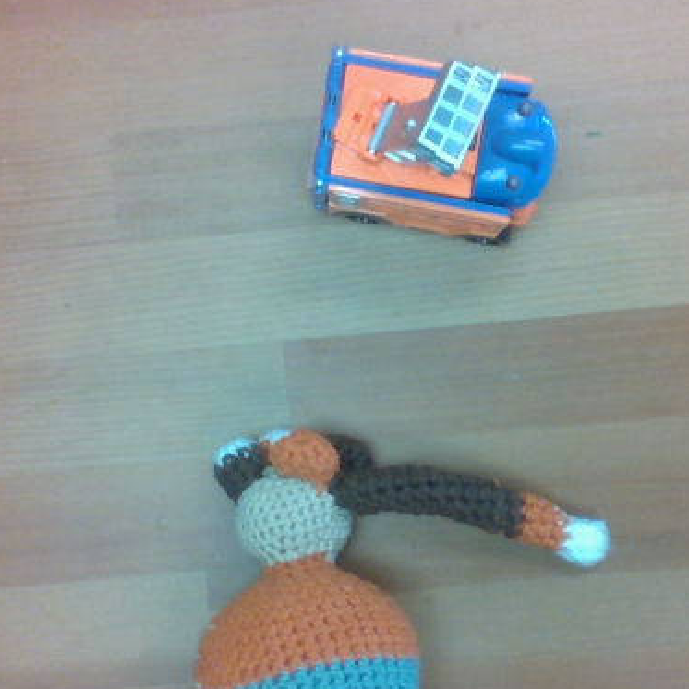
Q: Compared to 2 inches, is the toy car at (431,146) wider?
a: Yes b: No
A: a
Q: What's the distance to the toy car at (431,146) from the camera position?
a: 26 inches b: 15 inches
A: b
